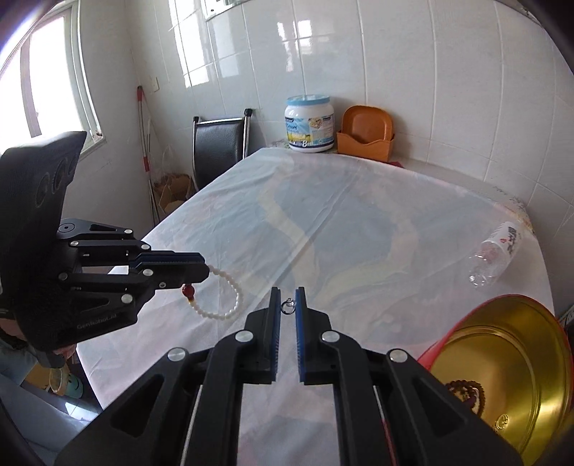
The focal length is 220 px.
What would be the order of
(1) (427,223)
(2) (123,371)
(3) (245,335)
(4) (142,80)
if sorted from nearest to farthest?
(3) (245,335) < (2) (123,371) < (1) (427,223) < (4) (142,80)

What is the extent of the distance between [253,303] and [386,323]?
0.585 feet

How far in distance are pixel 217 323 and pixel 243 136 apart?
72.3cm

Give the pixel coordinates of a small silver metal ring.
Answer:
(287,307)

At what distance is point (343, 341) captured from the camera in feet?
0.251

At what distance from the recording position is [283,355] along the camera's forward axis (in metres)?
0.232

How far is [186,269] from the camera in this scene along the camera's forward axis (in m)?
0.145

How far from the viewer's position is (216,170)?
916 millimetres

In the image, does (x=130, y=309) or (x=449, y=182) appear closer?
(x=130, y=309)

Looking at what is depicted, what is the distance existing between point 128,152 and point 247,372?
1556 millimetres

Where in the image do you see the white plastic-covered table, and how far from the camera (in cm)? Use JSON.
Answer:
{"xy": [358, 214], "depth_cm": 39.4}

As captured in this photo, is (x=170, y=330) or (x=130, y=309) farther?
(x=170, y=330)

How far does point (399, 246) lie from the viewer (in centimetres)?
32.8

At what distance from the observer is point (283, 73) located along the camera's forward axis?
0.570 m

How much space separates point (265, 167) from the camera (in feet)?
1.894

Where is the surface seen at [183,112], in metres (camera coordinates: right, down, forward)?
(-0.555, -0.666, 0.919)

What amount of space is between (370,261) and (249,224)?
0.229m

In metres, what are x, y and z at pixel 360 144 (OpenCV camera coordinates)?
(0.192, -0.256, 0.539)

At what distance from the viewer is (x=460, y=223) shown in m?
0.340

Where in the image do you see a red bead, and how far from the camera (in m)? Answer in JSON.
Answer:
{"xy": [188, 291], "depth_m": 0.159}
